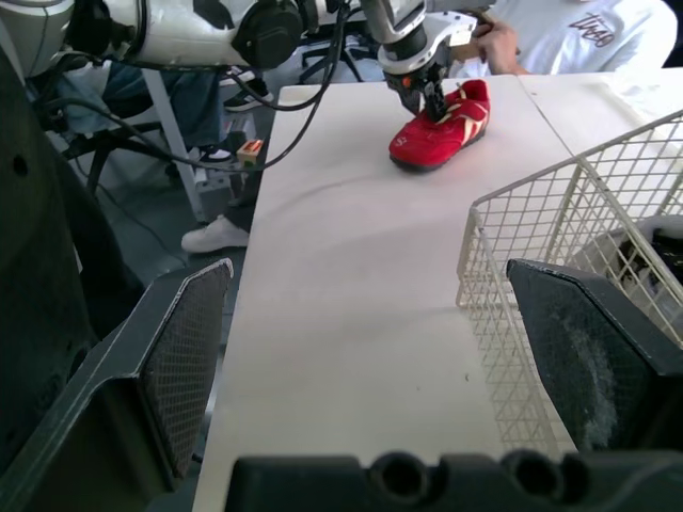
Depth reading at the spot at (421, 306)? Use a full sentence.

The spot at (421, 306) has a depth from the camera of 366mm.

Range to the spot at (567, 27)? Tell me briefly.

Measured from the camera, the spot at (567, 27) is 938mm away.

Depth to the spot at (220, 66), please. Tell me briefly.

From the lens, the spot at (220, 66) is about 391mm away.

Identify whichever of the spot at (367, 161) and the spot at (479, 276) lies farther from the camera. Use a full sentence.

Comparing the spot at (479, 276) and the spot at (367, 161), the more distant object is the spot at (367, 161).

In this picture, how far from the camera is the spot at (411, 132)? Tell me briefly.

The camera is separated from the spot at (411, 132) by 500mm.

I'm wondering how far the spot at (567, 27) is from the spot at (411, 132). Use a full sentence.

The spot at (567, 27) lies at a distance from the spot at (411, 132) of about 714mm.

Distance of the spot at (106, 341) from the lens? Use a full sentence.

The spot at (106, 341) has a depth from the camera of 64mm.

